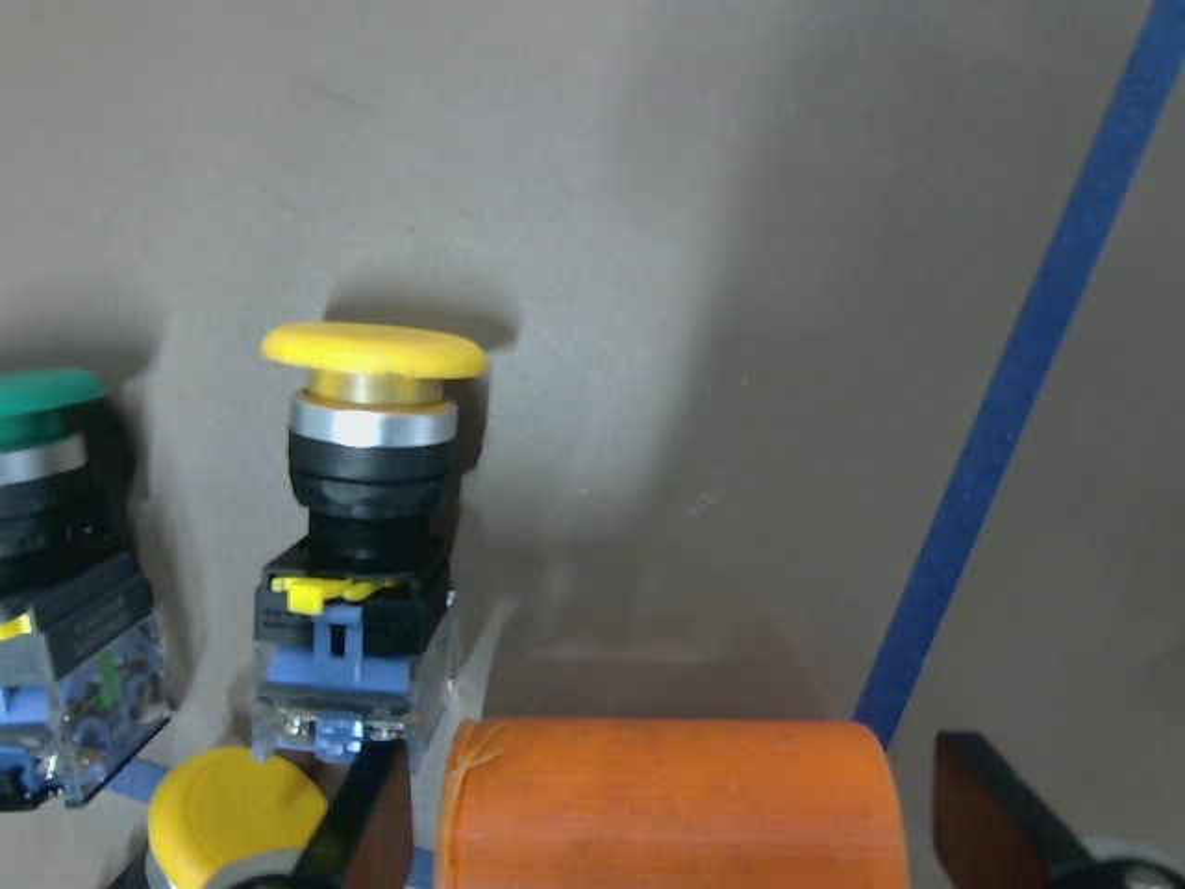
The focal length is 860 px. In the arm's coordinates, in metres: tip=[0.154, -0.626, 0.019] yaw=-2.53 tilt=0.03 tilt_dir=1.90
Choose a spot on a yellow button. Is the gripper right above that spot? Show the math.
Yellow button: pixel (371, 491)
Going straight down, the gripper lands at: (663, 754)
Gap right in the image ≈ -0.050 m
Gap up in the image ≈ 0.052 m
Image right, in the arm's axes = (cos(yaw), sin(yaw)) = (cos(-2.53), sin(-2.53)) = (-0.819, -0.574)
Image up, in the arm's axes = (-sin(yaw), cos(yaw)) = (0.574, -0.819)
Move = gap right × image right + gap up × image up = -0.050 × (-0.819, -0.574) + 0.052 × (0.574, -0.819) = (0.071, -0.014) m
Goal = tip + move = (0.154, -0.626) + (0.071, -0.014) = (0.225, -0.640) m
Distance to move = √(0.071² + (-0.014)²) = 0.072 m
Lined up (within 0.02 m)? 0.072 ≥ 0.02, so no
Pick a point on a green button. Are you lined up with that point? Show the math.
Green button: pixel (47, 526)
Going straight down, the gripper lands at: (663, 754)
Gap right in the image ≈ -0.112 m
Gap up in the image ≈ 0.046 m
Image right, in the arm's axes = (cos(yaw), sin(yaw)) = (cos(-2.53), sin(-2.53)) = (-0.819, -0.574)
Image up, in the arm's axes = (-sin(yaw), cos(yaw)) = (0.574, -0.819)
Move = gap right × image right + gap up × image up = -0.112 × (-0.819, -0.574) + 0.046 × (0.574, -0.819) = (0.118, 0.027) m
Goal = tip + move = (0.154, -0.626) + (0.118, 0.027) = (0.272, -0.599) m
Distance to move = √(0.118² + 0.027²) = 0.121 m
Lined up (within 0.02 m)? 0.121 ≥ 0.02, so no
